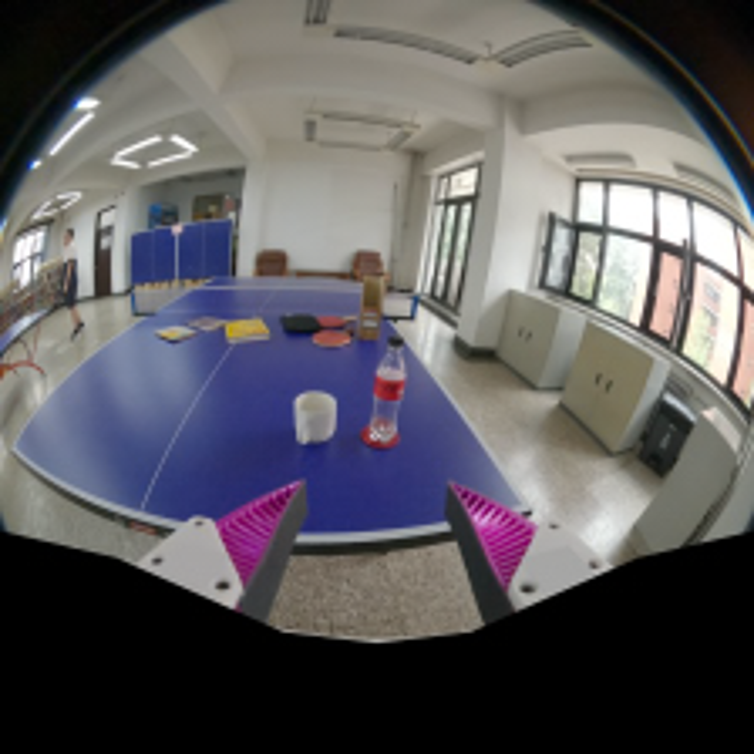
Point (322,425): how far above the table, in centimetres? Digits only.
5.4

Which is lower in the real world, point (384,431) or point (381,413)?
point (384,431)

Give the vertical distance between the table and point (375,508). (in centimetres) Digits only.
0.0

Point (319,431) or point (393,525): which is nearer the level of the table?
point (393,525)

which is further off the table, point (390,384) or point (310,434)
point (390,384)

